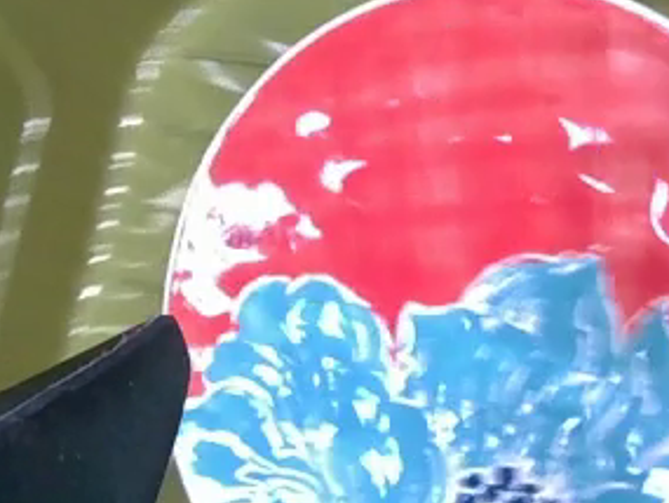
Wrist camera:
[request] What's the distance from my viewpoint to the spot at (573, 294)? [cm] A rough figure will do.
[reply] The depth is 21 centimetres.
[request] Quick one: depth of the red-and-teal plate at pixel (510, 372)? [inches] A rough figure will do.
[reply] Approximately 8 inches.
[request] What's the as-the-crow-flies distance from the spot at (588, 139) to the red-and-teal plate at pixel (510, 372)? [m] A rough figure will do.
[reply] I get 0.06 metres.
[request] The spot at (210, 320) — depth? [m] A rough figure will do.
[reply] I'd say 0.25 metres.
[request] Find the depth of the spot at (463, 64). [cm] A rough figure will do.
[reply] It's roughly 22 centimetres from the lens.
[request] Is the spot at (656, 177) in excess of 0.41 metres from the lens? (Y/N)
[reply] N
